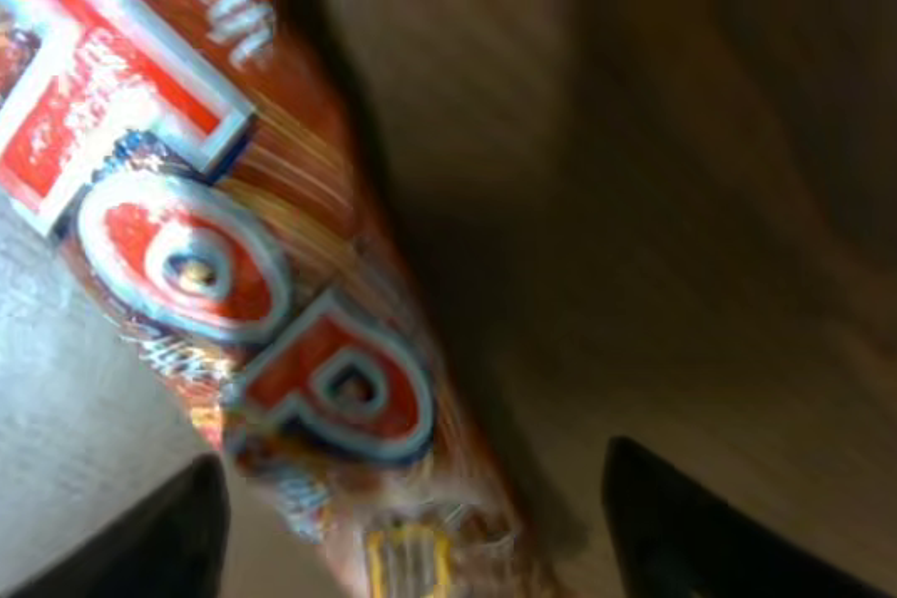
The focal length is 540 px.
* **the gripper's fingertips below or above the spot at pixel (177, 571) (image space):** above
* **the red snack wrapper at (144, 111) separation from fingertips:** 0.07 m
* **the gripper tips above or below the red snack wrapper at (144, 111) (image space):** below
